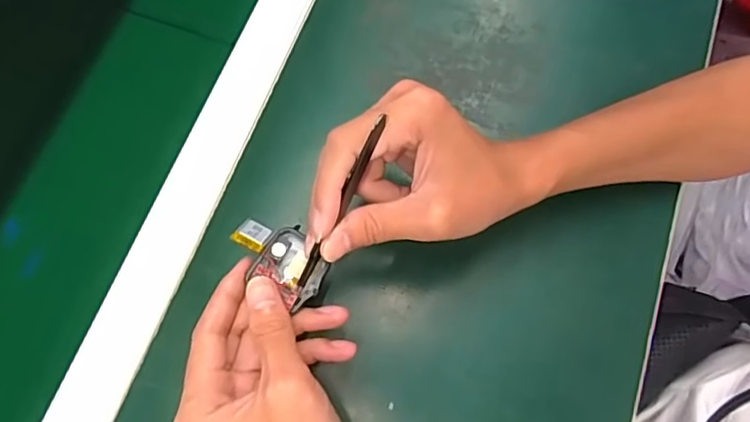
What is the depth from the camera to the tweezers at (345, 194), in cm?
30.2
